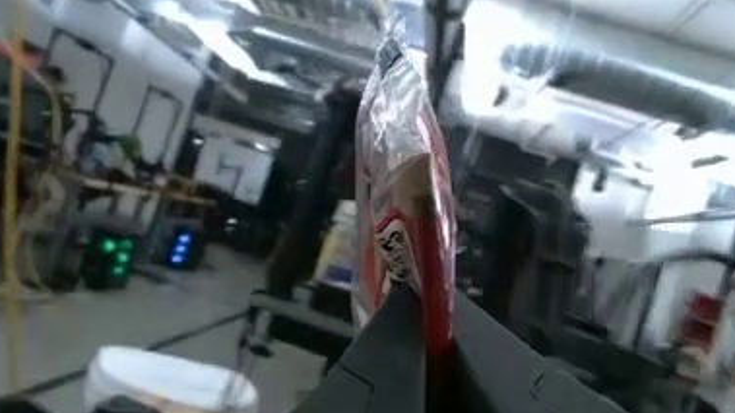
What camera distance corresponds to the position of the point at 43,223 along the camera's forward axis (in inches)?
179.19

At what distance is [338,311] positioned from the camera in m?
1.108

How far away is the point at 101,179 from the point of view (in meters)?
4.969

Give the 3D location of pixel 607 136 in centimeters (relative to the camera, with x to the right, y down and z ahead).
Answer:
(192.6, -55.9, 504.5)

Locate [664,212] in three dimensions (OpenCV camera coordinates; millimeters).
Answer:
(2337, 47, 4948)

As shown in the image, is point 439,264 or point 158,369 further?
point 158,369

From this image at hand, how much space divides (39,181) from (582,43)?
12.979 feet

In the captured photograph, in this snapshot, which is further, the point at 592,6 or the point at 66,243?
the point at 66,243

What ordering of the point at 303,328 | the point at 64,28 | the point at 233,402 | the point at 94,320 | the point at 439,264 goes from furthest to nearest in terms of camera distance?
1. the point at 64,28
2. the point at 94,320
3. the point at 233,402
4. the point at 303,328
5. the point at 439,264

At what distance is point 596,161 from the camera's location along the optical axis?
5.070 metres

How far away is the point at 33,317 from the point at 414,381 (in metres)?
4.161

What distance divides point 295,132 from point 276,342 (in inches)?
180.45

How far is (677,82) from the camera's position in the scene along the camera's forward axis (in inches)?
166.73

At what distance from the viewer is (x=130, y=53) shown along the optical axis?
5.343 meters

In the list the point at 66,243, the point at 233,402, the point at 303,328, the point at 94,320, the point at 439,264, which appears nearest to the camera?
the point at 439,264

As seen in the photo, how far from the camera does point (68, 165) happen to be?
187.14 inches

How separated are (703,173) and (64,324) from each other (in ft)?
15.461

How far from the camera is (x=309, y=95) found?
18.144 ft

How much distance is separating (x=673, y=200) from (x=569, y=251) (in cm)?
493.5

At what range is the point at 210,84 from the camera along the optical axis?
554.9 centimetres

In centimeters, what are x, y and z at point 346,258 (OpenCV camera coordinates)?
(-4.5, 10.9, 130.7)

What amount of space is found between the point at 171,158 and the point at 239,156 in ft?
1.890

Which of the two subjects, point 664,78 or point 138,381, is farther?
point 664,78
